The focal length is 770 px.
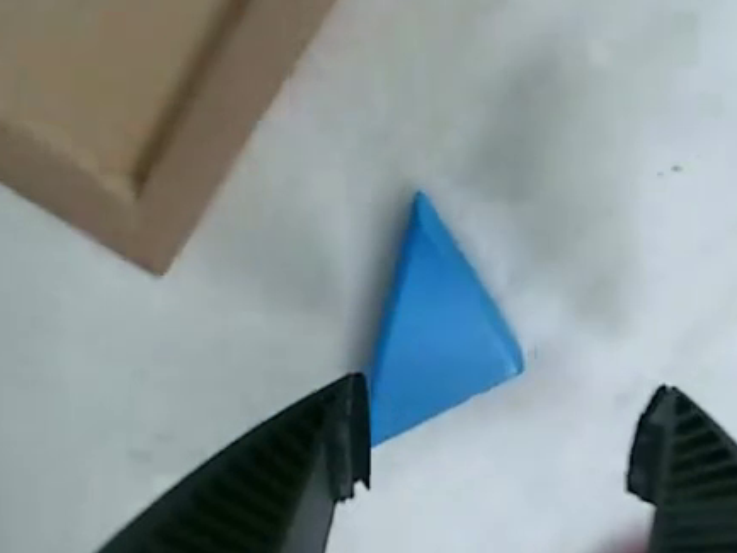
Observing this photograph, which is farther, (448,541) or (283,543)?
(448,541)

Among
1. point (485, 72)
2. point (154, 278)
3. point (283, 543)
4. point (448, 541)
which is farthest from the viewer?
point (448, 541)

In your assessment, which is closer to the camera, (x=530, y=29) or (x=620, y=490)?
(x=530, y=29)

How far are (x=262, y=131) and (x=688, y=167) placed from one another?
0.065 meters

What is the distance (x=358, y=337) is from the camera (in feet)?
0.442

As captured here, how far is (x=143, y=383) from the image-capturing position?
14.4 cm

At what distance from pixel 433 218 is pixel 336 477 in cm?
4.2

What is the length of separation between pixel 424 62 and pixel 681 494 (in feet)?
0.224

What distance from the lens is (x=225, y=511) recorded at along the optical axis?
95 mm

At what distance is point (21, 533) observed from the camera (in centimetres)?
16.6

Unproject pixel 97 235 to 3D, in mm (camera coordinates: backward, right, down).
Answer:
(-126, -43, -7)

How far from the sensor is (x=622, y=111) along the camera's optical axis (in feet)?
0.365

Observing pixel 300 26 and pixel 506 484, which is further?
pixel 506 484

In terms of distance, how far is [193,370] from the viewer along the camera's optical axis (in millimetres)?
142

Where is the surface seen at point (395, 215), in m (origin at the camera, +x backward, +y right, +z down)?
(-0.123, 0.004, -0.010)

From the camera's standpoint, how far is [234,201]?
125 millimetres

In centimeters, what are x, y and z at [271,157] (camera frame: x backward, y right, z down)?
(-12.0, -1.5, -1.8)

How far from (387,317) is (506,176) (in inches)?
1.24

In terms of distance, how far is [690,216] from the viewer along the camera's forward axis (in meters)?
0.118

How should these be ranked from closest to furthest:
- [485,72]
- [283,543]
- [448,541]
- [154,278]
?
[283,543] → [485,72] → [154,278] → [448,541]

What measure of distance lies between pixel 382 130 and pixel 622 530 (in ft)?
0.305

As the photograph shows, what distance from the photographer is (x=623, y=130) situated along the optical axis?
0.113 m

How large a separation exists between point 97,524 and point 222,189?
0.082 metres
